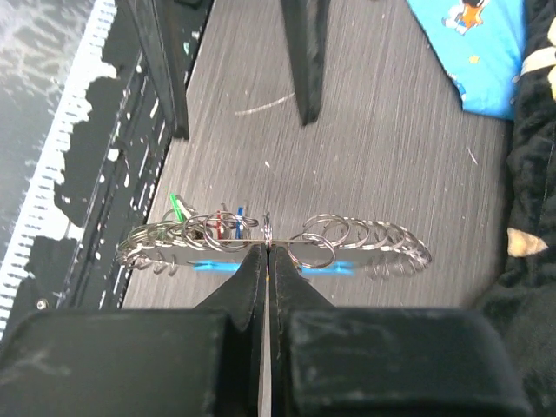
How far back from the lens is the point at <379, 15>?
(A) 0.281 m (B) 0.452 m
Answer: B
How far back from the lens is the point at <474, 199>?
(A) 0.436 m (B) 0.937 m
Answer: A
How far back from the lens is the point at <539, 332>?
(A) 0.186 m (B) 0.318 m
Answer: B
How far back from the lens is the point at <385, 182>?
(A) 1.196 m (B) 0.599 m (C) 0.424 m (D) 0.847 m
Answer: C
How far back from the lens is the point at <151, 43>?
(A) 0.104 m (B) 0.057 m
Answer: A
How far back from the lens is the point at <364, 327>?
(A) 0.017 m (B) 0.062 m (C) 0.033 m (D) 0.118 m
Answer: C
